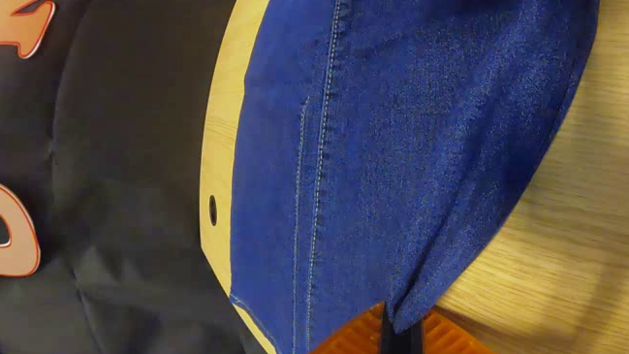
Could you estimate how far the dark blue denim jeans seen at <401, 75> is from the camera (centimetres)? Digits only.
17.0
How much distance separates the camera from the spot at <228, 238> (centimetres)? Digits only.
50.5
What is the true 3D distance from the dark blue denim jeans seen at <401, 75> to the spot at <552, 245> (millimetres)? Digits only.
135
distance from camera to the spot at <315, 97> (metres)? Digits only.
0.242
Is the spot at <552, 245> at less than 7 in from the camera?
Yes
